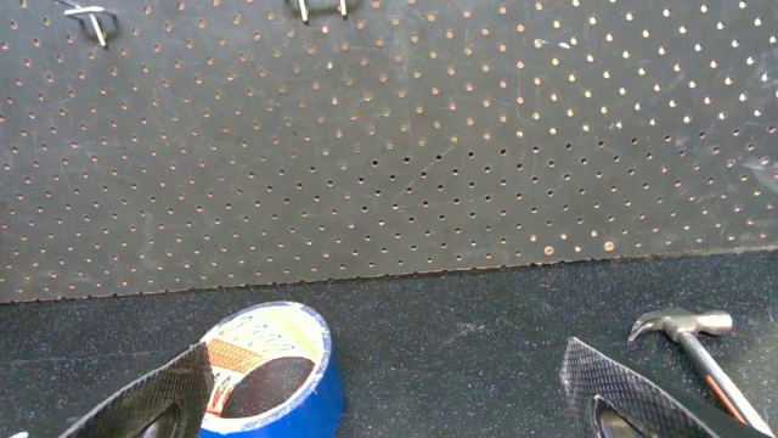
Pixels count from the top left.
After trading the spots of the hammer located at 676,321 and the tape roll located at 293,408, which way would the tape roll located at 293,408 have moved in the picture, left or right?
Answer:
right
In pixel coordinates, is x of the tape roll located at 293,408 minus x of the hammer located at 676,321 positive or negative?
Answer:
negative
